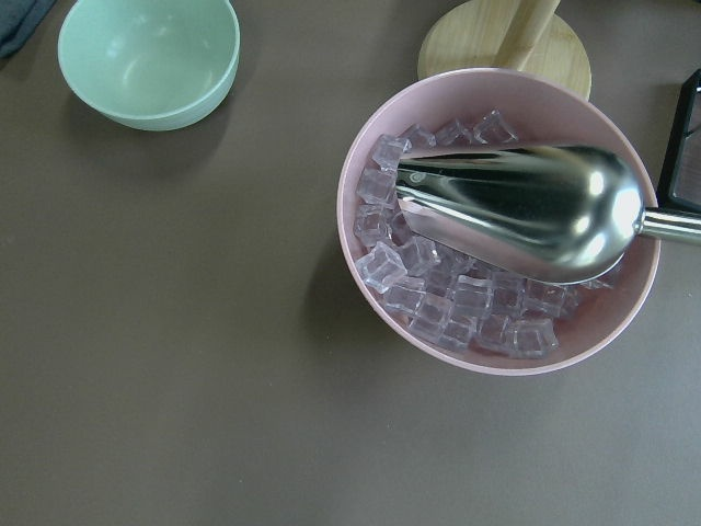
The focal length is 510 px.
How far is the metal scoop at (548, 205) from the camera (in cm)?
31.0
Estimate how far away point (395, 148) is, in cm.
33.5
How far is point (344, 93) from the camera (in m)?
0.43
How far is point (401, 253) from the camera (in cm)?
33.5
